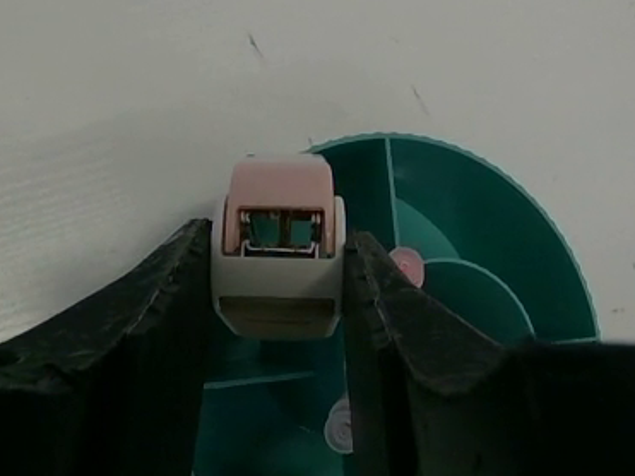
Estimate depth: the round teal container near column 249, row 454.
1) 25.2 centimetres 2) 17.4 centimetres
1
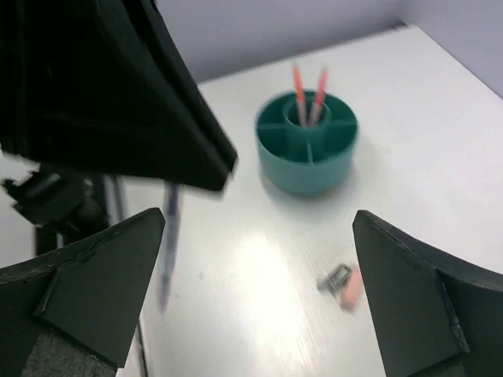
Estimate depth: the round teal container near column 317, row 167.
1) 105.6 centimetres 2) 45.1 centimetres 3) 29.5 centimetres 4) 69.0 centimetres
2
